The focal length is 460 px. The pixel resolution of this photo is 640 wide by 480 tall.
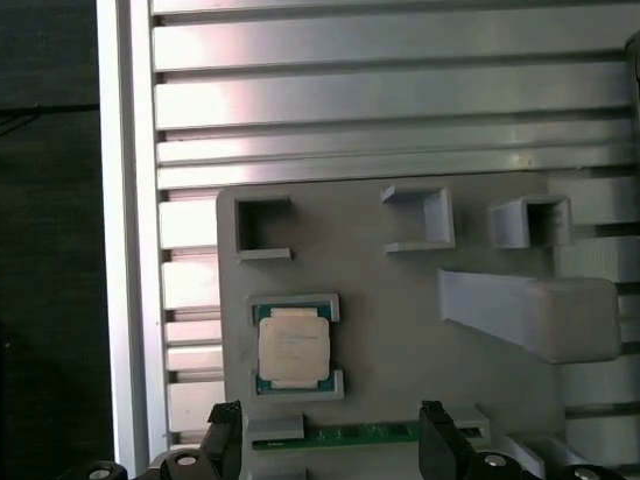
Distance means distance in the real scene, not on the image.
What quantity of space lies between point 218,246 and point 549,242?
20.5cm

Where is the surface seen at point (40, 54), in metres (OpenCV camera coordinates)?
(-0.725, -0.483, 1.158)

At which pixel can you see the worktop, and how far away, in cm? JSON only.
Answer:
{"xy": [398, 70], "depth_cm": 31.4}

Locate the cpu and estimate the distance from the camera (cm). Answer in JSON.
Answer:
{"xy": [296, 346], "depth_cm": 28.3}

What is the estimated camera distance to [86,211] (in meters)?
1.140

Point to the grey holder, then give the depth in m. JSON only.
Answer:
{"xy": [440, 219], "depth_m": 0.274}

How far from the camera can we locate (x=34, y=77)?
45.50 inches

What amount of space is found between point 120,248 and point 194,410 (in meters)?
0.117

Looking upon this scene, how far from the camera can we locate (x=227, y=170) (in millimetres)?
307

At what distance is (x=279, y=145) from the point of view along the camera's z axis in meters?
0.309

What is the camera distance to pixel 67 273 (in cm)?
112.7

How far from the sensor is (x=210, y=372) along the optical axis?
30.2 centimetres

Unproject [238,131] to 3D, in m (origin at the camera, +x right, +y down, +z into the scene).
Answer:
(-0.055, -0.073, 0.309)

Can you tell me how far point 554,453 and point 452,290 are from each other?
119 mm

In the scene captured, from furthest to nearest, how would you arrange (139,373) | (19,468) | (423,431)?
(19,468), (139,373), (423,431)

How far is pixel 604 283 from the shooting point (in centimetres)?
16.6

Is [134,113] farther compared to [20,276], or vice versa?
[20,276]

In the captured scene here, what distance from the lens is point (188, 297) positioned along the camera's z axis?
30.3cm

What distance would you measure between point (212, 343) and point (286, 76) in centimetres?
18.6

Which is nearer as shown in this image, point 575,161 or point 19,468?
point 575,161
